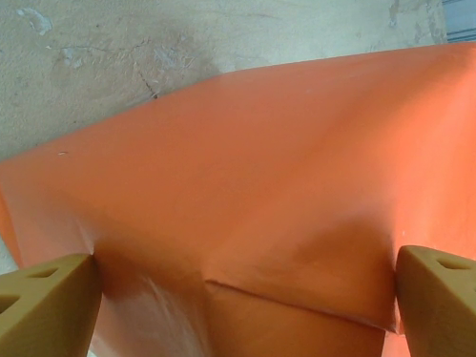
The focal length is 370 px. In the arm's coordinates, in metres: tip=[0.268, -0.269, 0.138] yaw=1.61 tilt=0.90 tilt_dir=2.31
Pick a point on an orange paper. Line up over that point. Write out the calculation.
Orange paper: at (244, 206)
Where the gripper would land: (242, 266)
Offset right in the image ≈ -0.014 m
Offset up in the image ≈ 0.018 m
Image right, in the arm's axes = (cos(yaw), sin(yaw)) = (cos(1.61), sin(1.61)) = (-0.039, 0.999)
Image up, in the arm's axes = (-sin(yaw), cos(yaw)) = (-0.999, -0.039)
Move = offset right × image right + offset up × image up = -0.014 × (-0.039, 0.999) + 0.018 × (-0.999, -0.039) = (-0.017, -0.015) m
New position = tip + move = (0.268, -0.269) + (-0.017, -0.015) = (0.251, -0.284) m
Distance to move = √((-0.017)² + (-0.015)²) = 0.023 m
Lined up before the move (within 0.02 m)? 0.023 ≥ 0.02, so no
